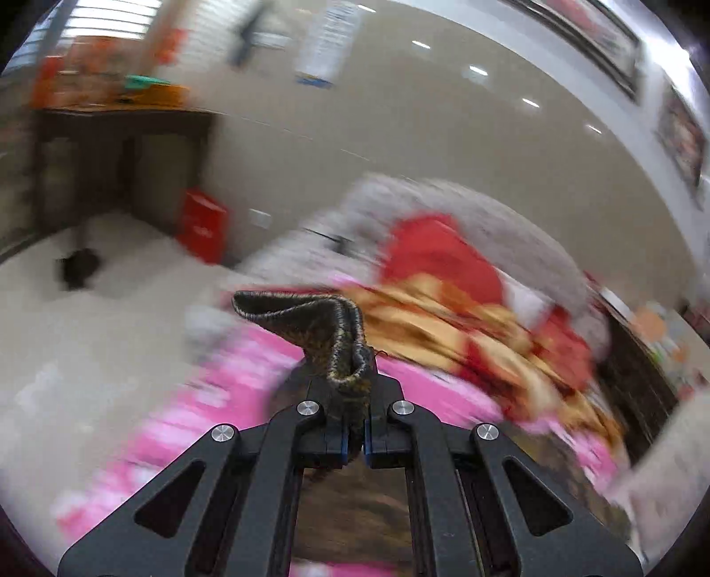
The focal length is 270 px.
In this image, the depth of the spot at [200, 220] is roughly 126.4 centimetres.
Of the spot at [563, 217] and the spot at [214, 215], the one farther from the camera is the spot at [214, 215].
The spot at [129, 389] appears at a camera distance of 61.4 centimetres.
